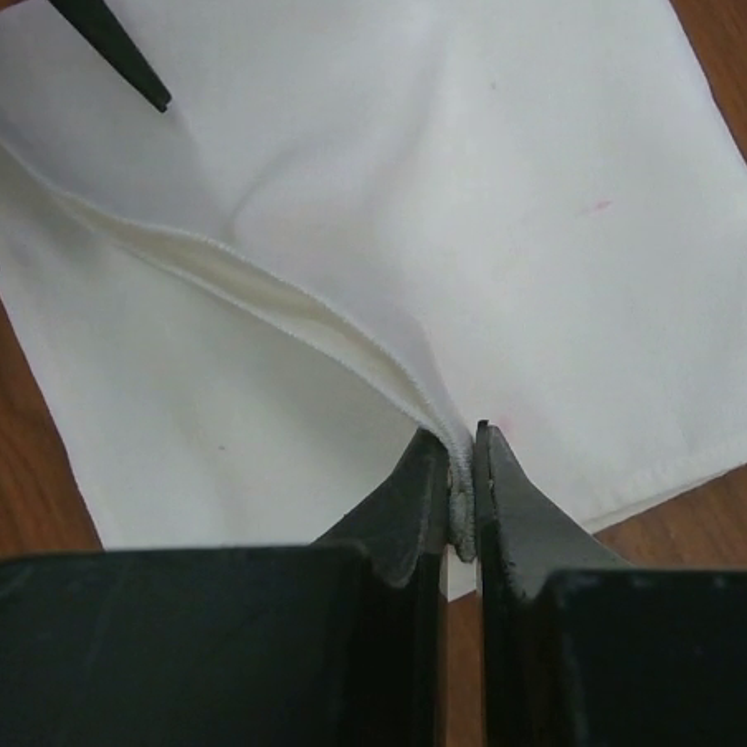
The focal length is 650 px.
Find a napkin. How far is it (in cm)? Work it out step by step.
Position in the image: (473, 185)
Edge pixels: (37, 380), (712, 98)
Apparent size = √((712 - 37)² + (380 - 98)²) = 732 px
Actual size ≈ 26.4 cm
Depth = focal length · actual size / apparent size = 650 · 26.4 / 732 = 23.4 cm
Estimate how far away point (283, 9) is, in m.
0.241
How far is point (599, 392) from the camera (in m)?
0.226
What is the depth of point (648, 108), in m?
0.238
